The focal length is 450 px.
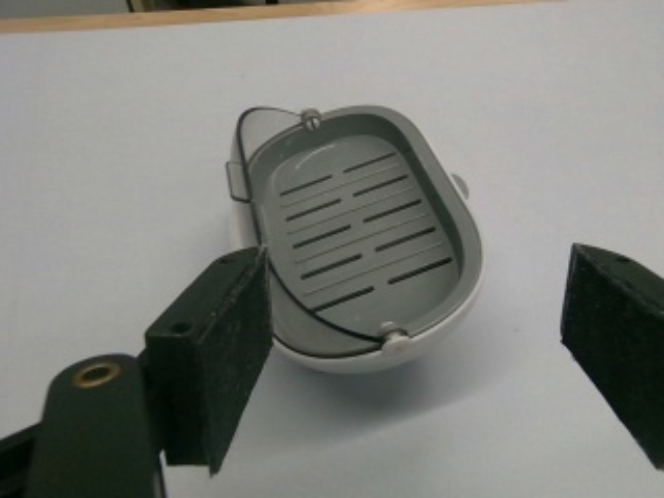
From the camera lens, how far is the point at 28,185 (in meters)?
0.251

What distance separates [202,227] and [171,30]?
8.66 inches

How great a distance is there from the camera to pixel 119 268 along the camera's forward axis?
21.7 cm

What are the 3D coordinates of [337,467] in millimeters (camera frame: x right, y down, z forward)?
(2, 79, 161)

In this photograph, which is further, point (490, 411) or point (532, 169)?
point (532, 169)

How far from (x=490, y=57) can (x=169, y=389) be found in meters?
0.376

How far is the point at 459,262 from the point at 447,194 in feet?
0.101

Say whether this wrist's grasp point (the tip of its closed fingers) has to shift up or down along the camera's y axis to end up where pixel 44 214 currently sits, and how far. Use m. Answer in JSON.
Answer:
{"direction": "up", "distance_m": 0.025}

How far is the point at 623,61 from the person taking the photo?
368mm

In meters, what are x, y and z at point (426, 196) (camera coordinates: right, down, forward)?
(0.040, -0.022, 0.186)

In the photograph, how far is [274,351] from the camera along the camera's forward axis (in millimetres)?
190

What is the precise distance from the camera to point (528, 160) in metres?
0.276

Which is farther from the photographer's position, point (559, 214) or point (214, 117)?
point (214, 117)

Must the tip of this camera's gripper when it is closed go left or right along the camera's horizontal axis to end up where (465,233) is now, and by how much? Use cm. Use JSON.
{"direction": "right", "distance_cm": 3.0}

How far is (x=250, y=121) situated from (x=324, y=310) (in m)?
0.089

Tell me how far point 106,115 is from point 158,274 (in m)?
0.138

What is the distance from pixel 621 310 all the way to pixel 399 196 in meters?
0.123

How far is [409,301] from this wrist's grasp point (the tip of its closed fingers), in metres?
0.053

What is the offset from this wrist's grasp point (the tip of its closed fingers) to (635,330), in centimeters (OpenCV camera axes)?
(3.3, 0.7, -3.9)

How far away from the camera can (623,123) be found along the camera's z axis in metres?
0.306

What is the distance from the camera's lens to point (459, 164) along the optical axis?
27.1 centimetres

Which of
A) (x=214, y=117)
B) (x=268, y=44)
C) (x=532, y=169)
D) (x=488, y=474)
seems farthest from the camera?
(x=268, y=44)

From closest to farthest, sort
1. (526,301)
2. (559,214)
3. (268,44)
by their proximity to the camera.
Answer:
1. (526,301)
2. (559,214)
3. (268,44)

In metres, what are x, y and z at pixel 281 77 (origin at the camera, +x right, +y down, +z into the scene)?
(-0.036, -0.124, 0.329)

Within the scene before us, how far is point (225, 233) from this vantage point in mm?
233

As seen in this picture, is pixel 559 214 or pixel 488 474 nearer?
pixel 488 474

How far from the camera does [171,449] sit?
0.238ft
